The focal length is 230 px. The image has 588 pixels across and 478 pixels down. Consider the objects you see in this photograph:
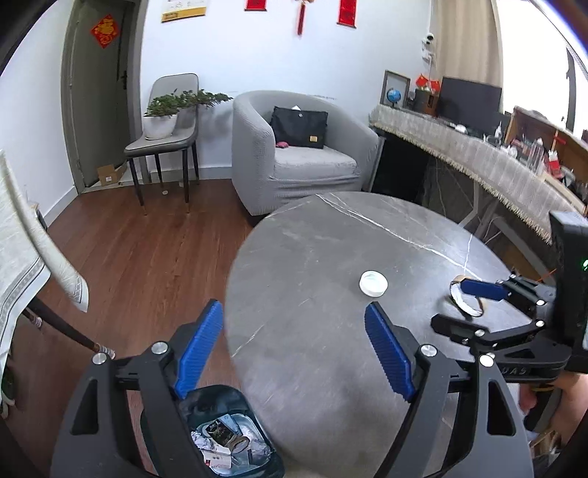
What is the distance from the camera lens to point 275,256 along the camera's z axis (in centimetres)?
26.2

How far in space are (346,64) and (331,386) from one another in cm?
176.4

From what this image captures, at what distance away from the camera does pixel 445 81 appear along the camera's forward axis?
3.540ft

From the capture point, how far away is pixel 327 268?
255mm

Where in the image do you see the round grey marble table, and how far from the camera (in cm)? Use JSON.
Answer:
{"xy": [312, 349], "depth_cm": 17.6}

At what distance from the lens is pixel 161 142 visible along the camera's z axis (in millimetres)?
966

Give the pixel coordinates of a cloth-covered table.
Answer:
(22, 257)

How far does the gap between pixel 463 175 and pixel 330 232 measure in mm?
1476

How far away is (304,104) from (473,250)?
125.9 centimetres

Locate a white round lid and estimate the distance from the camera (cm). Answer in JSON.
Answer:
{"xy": [373, 283], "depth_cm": 23.2}

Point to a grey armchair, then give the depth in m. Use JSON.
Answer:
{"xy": [305, 162], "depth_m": 0.999}

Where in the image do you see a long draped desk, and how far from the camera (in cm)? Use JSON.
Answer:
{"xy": [478, 162], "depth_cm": 69.1}

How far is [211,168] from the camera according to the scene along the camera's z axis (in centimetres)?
155.2

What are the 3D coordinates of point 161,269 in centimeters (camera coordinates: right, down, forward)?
(-57.9, 11.6, 87.9)

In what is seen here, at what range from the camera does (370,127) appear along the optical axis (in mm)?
1513

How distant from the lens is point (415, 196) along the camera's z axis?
1.655 meters

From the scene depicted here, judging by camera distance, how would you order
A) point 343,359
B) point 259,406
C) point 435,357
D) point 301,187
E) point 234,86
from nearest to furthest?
1. point 435,357
2. point 259,406
3. point 343,359
4. point 301,187
5. point 234,86

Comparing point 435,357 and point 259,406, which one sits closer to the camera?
point 435,357

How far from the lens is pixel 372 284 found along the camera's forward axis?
0.232 meters

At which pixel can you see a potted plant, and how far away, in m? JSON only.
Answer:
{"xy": [165, 129], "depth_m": 1.019}

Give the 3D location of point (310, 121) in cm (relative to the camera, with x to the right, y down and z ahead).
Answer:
(10.7, -69.8, 115.3)

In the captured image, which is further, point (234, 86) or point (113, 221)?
point (234, 86)

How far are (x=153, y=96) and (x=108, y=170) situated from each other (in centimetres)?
86.0
